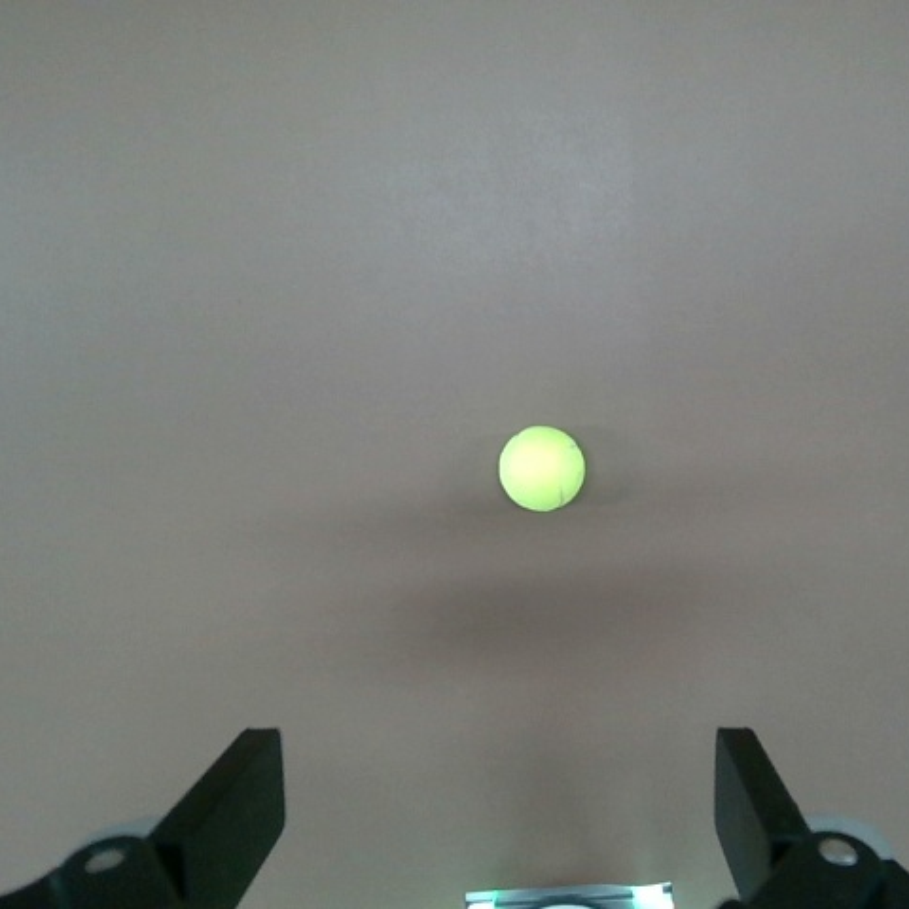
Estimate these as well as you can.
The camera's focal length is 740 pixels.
1. Give me the width of the tennis ball, please.
(a) 6.3 cm
(b) 3.0 cm
(c) 0.7 cm
(d) 1.5 cm
a
2. Tell me the distance between the camera and the tennis ball.
(a) 486.0 cm
(b) 235.0 cm
(c) 113.7 cm
(d) 55.0 cm
d
